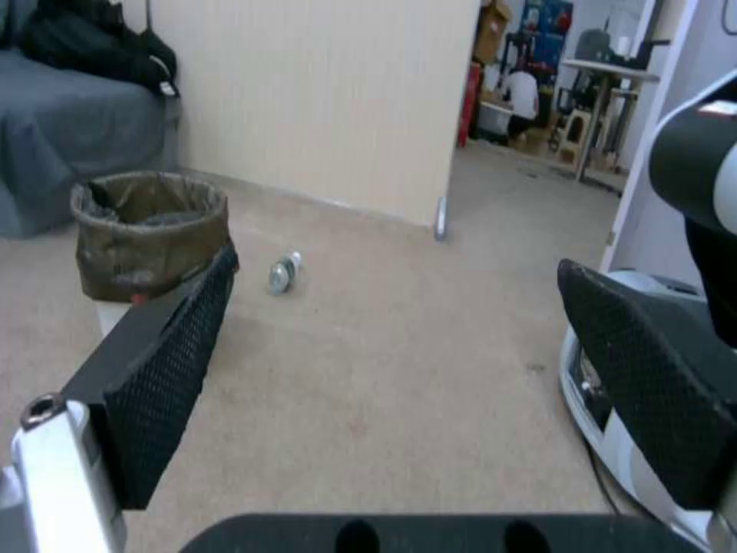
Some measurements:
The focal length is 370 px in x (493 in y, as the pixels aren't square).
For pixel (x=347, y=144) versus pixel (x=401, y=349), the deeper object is pixel (x=347, y=144).
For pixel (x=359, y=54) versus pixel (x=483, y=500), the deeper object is pixel (x=359, y=54).
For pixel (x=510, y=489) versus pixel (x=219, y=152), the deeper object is pixel (x=219, y=152).
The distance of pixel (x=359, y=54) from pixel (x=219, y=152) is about 69cm.
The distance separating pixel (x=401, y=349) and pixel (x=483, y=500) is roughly 34cm.
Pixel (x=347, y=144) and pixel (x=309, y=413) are 109cm apart.
